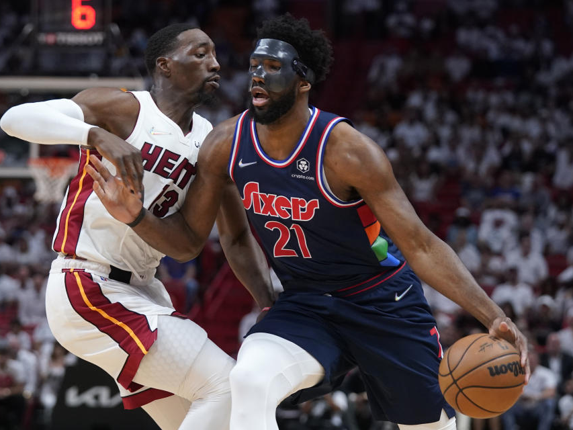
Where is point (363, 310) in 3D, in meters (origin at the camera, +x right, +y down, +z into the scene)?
(0.40, 0.49, 4.48)

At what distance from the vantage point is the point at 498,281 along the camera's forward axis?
1375 centimetres

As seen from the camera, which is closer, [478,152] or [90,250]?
[90,250]

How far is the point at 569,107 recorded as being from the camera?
60.0 ft

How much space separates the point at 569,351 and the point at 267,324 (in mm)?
8277

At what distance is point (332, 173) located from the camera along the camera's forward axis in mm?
4306

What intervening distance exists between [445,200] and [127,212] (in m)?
13.2

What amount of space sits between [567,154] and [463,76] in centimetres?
431

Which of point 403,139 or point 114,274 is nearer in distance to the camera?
point 114,274

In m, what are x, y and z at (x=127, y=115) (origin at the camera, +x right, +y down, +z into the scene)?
(-0.84, -0.53, 4.60)

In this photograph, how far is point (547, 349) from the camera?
1152 cm

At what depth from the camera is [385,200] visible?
4230 mm

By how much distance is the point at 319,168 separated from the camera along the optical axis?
430 cm

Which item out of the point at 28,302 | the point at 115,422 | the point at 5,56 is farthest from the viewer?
the point at 5,56

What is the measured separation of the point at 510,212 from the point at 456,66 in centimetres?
657

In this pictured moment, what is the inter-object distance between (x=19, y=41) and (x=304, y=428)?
5.87 m

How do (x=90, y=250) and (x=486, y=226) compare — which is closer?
(x=90, y=250)

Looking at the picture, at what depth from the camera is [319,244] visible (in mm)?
4419

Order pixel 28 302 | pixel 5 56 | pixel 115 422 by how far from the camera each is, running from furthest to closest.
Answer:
1. pixel 5 56
2. pixel 28 302
3. pixel 115 422

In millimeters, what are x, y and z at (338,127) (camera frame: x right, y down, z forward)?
(259, -435, 4357)

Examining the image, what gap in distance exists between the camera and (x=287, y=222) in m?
4.41

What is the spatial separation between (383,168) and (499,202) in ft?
37.3

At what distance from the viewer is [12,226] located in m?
16.5
